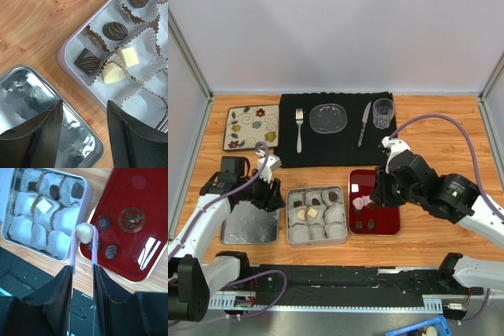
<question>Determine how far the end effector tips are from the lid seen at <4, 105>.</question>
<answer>0.114 m.</answer>
